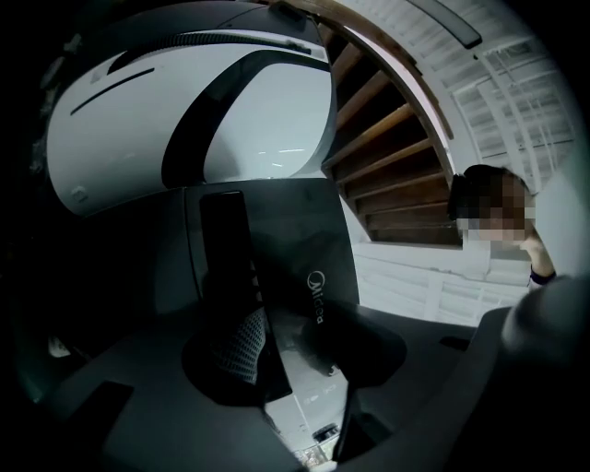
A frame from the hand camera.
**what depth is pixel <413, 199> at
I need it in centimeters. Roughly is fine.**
Around 123 cm.

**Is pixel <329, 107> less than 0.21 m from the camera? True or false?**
false

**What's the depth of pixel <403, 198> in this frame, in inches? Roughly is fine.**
About 53 in.

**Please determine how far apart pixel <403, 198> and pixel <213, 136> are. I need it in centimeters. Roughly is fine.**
The distance is about 179 cm.

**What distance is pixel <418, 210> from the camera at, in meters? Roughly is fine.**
Estimated at 1.32 m.

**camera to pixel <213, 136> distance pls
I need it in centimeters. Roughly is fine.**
Somewhere near 23 cm.

